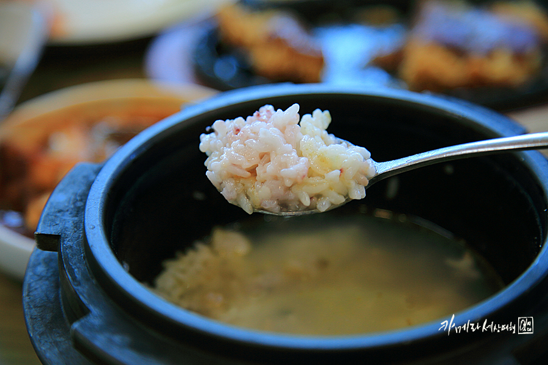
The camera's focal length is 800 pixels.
At full length, the scoop of rice measures close to 5.4 centimeters.
At full length, the stone pot interior measures close to 14.6 centimeters.
